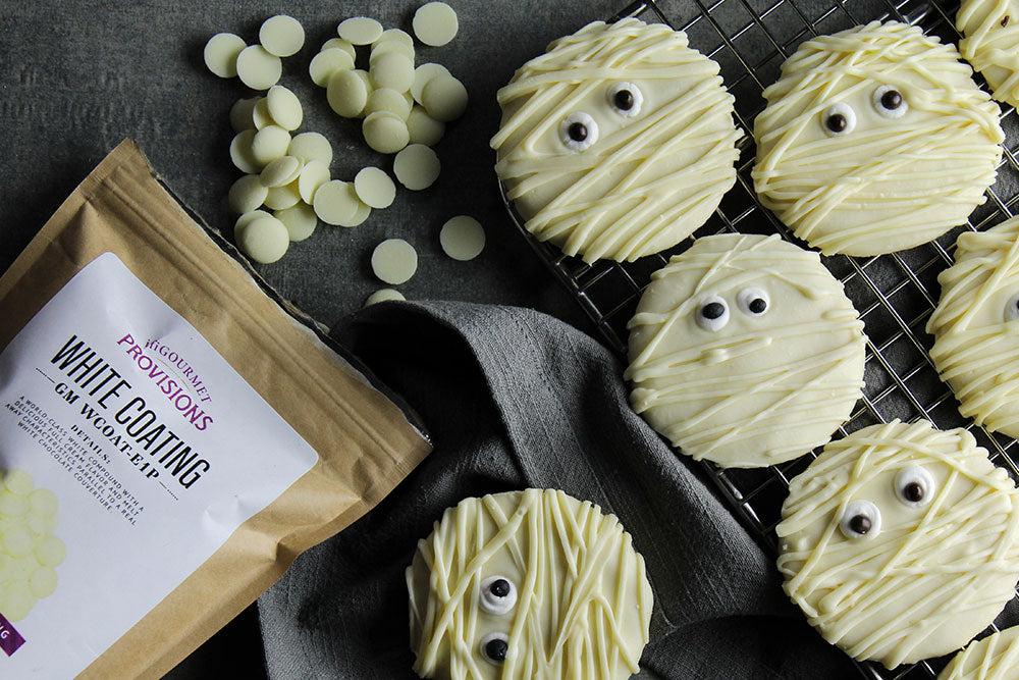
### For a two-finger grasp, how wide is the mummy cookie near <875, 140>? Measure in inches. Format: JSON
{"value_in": 3.0}

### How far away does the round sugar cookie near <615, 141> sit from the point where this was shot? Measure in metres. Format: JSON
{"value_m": 0.416}

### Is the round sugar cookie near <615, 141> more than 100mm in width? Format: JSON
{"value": false}

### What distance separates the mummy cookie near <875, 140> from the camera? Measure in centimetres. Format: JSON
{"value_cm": 41.9}

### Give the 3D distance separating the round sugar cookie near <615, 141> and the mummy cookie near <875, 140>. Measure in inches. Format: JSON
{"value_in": 3.1}

